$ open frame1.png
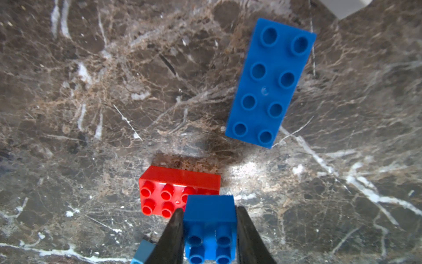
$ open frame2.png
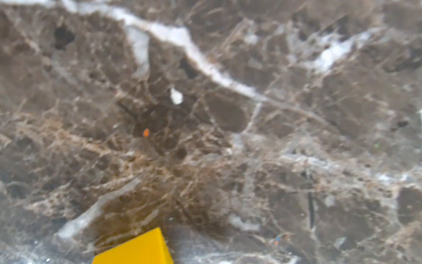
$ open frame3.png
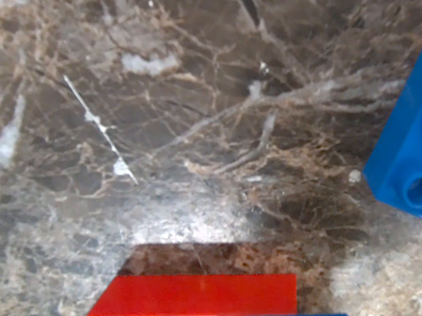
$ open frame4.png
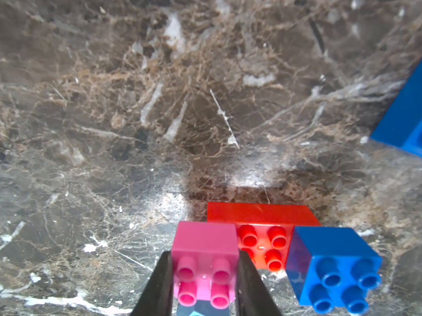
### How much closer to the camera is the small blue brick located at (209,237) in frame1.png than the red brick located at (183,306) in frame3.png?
23 millimeters.

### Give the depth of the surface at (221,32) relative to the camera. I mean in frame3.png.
96 millimeters.

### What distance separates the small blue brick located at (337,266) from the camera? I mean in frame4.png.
85 millimeters.

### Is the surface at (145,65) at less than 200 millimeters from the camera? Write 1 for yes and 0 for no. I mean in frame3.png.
1

